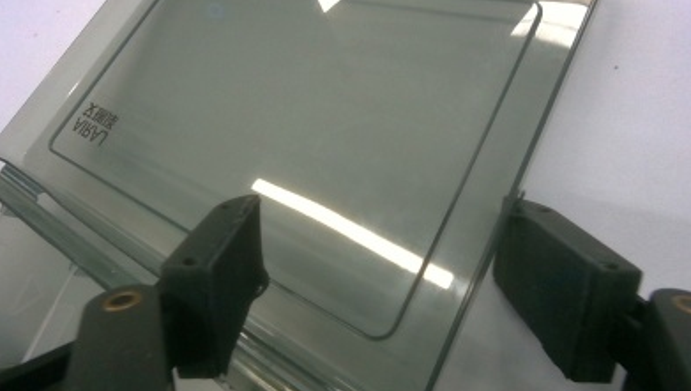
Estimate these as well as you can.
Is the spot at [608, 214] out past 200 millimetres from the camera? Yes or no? no
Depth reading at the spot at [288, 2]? about 163 millimetres
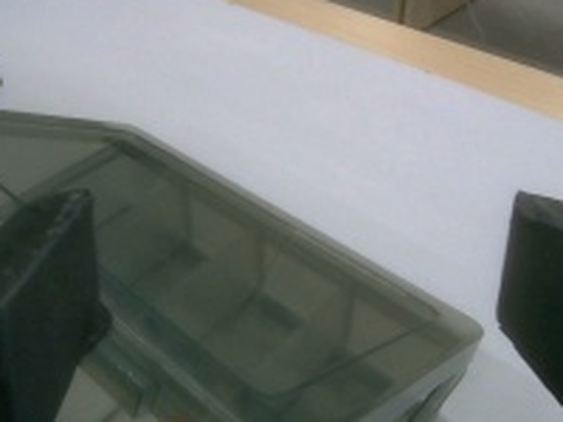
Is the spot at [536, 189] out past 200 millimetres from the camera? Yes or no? yes
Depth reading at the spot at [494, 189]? about 352 millimetres
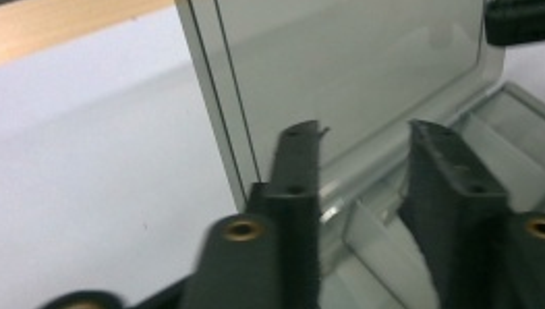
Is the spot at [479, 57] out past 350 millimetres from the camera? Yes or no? no
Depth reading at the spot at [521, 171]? about 241 millimetres
